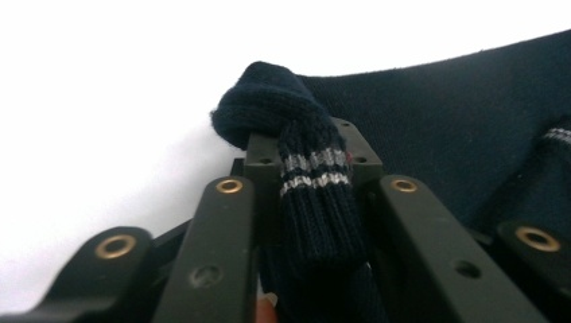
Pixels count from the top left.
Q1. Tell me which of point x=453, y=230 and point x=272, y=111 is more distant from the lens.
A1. Point x=272, y=111

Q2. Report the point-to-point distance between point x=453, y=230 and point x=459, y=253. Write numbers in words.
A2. Six millimetres

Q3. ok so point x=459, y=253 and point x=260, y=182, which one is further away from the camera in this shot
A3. Point x=260, y=182

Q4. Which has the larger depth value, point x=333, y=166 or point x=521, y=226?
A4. Point x=333, y=166

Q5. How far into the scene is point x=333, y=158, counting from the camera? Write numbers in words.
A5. Ninety millimetres

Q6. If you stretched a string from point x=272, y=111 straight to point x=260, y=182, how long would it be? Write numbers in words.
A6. Thirty-four millimetres

